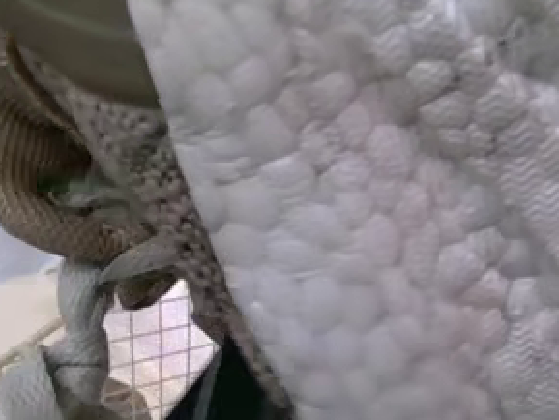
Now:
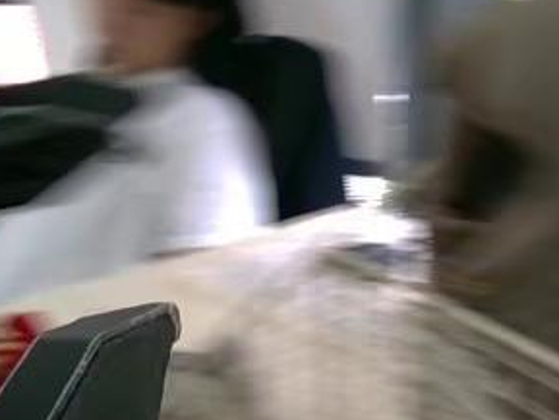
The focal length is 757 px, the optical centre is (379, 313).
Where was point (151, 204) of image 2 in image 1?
hidden
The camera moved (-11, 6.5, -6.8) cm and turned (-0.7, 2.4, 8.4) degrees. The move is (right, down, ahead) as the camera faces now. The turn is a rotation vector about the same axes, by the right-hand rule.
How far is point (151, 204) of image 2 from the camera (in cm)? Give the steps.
Same point in image 1: hidden, so can't triangulate
Depth ≈ 89.2 cm
